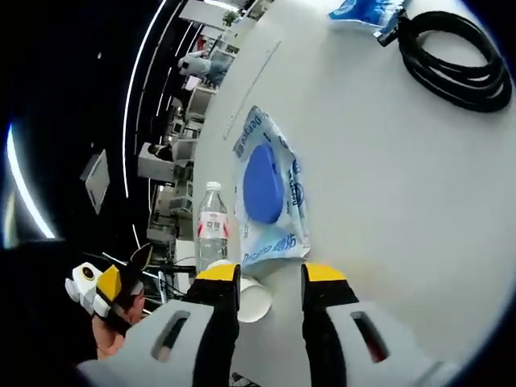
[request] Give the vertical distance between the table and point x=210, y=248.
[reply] 36 mm.
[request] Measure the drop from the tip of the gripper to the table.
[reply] 30 mm.
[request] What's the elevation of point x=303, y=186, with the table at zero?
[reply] 0 mm.
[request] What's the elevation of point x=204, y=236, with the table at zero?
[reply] 48 mm.
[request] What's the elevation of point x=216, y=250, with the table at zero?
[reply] 24 mm.
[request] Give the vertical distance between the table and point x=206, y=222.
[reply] 45 mm.
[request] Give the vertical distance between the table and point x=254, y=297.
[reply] 24 mm.
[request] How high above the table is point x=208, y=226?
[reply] 42 mm.
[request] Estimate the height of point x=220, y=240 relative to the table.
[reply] 17 mm.
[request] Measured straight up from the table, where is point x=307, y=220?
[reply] 0 mm.
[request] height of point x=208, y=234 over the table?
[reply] 41 mm.
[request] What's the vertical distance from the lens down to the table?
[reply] 115 mm.
